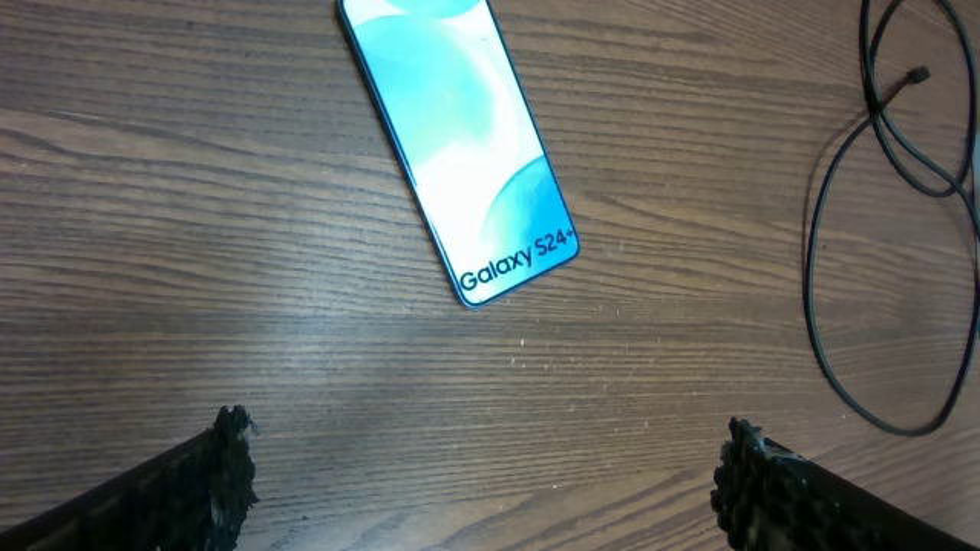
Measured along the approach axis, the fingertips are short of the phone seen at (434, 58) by 19 centimeters.
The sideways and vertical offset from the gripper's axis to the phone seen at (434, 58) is 3 centimeters left and 6 centimeters up.
